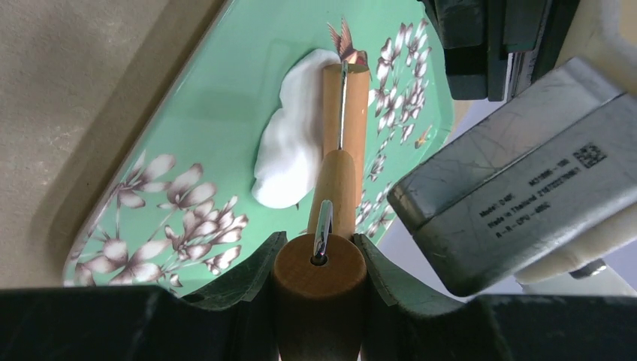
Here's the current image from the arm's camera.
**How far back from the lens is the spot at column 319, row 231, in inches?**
4.2

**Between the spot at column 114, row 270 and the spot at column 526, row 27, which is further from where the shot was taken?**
spot at column 114, row 270

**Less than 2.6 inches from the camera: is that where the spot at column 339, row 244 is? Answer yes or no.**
no

